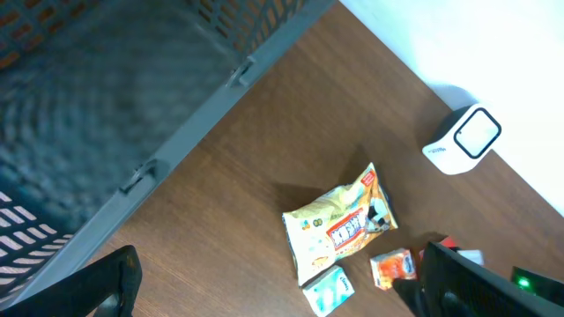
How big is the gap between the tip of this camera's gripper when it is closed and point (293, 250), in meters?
0.392

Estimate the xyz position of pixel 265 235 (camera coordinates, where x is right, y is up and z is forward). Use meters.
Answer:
(-0.029, -0.128, 0.481)

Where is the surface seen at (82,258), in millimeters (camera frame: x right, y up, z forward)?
(-117, -58, 165)

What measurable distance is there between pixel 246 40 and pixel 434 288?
0.420m

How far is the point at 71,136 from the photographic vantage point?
0.392 metres

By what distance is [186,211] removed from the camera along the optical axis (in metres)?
0.450

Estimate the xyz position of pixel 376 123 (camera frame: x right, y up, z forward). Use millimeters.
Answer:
(188, 72, 575)

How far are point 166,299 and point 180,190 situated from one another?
0.164m

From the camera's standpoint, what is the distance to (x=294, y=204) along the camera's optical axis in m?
0.503

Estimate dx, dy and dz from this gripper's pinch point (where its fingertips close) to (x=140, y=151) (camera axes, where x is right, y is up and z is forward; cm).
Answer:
(-20.7, 4.5, 32.0)

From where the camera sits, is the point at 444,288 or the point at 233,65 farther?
the point at 233,65

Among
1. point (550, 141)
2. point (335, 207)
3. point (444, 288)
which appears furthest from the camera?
point (550, 141)

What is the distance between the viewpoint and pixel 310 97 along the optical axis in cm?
53.9

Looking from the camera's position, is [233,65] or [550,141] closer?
[233,65]

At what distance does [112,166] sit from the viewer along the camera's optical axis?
1.318 feet

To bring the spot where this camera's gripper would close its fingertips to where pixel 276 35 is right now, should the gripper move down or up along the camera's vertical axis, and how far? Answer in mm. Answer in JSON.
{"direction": "up", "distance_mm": 129}

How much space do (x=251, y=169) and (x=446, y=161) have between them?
392mm

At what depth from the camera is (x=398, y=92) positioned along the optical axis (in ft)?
1.974

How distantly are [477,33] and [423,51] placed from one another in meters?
0.102

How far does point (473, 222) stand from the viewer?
615 mm

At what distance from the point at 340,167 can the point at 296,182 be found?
0.304 feet

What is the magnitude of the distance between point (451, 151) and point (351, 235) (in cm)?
26.2

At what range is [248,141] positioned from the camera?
494 mm

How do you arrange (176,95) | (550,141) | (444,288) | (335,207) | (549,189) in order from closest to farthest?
(444,288) → (176,95) → (335,207) → (550,141) → (549,189)

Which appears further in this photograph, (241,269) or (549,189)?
(549,189)

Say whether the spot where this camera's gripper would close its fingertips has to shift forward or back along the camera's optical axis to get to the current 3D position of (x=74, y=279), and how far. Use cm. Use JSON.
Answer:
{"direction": "back", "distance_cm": 2.7}

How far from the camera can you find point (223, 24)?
1.433 feet
